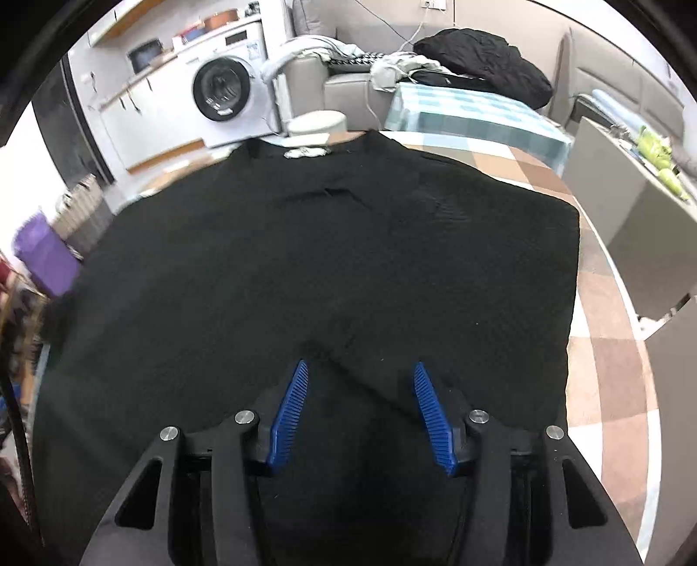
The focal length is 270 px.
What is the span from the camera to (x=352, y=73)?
1.242 metres

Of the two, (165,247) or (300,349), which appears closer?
(300,349)

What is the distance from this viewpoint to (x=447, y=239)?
0.182 metres

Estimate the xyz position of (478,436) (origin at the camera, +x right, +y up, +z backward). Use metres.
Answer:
(0.036, -0.040, -0.067)

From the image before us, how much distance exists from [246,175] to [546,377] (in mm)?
352

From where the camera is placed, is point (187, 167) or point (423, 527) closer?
point (423, 527)

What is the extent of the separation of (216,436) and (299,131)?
4.958 ft

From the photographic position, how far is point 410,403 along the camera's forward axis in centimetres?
12.7

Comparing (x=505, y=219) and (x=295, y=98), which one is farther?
(x=295, y=98)

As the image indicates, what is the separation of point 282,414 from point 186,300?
0.497 feet

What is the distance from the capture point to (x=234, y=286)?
181mm

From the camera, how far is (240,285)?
18.1 cm

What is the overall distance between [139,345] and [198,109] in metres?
2.299

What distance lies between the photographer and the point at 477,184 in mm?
221

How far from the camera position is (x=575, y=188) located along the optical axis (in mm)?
522

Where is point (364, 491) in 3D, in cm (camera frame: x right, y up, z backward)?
(0.2, -9.3, -10.7)

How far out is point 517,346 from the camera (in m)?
0.138
